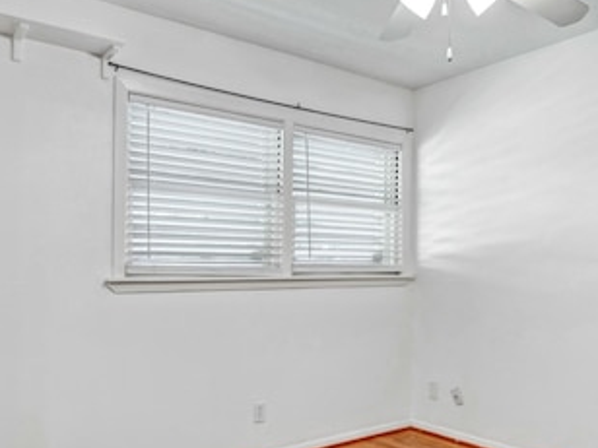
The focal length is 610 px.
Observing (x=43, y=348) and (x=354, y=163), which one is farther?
(x=354, y=163)

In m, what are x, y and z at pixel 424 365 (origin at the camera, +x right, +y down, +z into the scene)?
(0.91, 1.02, 4.27)

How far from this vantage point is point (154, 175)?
3.42 metres

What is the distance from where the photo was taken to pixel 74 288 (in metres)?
3.16

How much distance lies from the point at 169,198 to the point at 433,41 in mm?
1748

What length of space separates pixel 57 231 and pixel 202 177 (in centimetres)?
82

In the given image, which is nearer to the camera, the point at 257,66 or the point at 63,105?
the point at 63,105

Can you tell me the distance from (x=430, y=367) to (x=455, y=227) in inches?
40.0

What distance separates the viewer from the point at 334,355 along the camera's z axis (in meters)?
4.01

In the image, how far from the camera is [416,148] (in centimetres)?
444

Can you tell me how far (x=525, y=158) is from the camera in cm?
361

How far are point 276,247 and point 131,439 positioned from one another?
1337 millimetres

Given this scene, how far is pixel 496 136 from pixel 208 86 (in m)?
1.77

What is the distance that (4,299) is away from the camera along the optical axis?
299 cm

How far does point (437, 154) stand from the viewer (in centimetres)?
426

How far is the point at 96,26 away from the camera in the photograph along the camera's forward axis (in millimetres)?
3245

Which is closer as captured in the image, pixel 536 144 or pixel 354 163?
pixel 536 144

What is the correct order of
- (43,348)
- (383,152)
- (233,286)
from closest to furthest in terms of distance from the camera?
(43,348), (233,286), (383,152)

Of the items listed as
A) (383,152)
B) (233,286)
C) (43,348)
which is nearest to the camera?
(43,348)

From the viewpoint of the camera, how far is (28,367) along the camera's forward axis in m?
3.03

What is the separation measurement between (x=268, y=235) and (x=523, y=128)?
5.53ft

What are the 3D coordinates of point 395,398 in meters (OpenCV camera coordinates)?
(0.70, 1.25, 4.27)

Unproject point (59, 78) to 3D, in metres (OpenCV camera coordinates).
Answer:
(-1.13, -0.69, 3.19)
